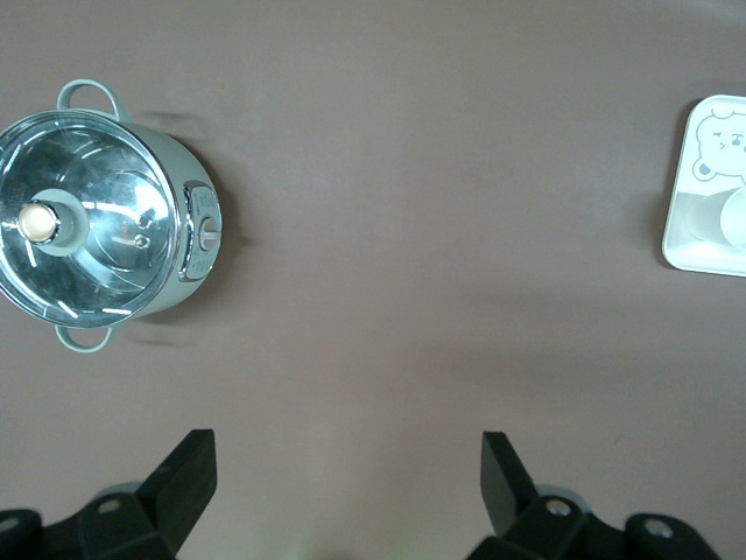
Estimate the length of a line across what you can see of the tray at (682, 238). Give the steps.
Physical span ≈ 21.9 cm
Opposite edges: (703, 99), (703, 272)
Span in the image = 272 - 99 = 173 px
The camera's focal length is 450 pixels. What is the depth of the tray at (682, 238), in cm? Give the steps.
Depth = focal length × physical span / span in the image = 450 × 21.9 / 173 = 57.0 cm
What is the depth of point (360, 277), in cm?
62.8
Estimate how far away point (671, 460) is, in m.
0.639
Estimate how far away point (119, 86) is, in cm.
61.1
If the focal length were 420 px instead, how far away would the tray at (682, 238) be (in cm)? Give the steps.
Depth = focal length × physical span / span in the image = 420 × 21.9 / 173 = 53.2 cm
